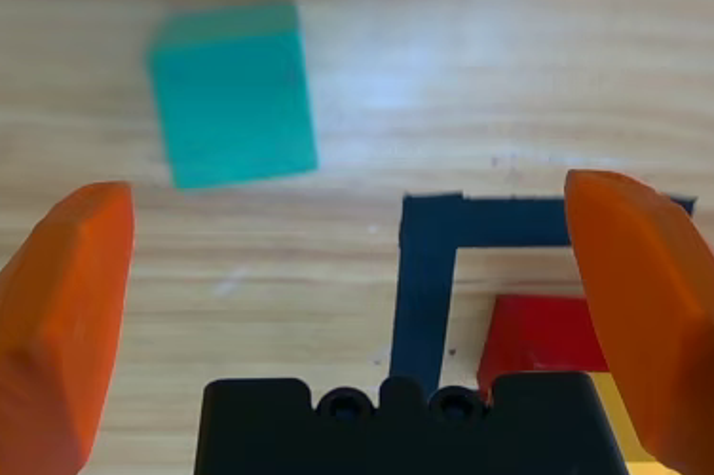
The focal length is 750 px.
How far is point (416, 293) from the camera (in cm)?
26.9
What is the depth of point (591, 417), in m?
0.07
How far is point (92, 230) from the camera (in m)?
0.12
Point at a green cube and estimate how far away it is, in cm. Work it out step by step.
Pixel: (226, 67)
Endpoints: (157, 107), (305, 82)
Span in the image = √((305 - 157)² + (107 - 82)²) = 150 px
Actual span ≈ 3.9 cm
Distance = focal length × actual span / span in the image = 750 × 3.9 / 150 = 19.5 cm
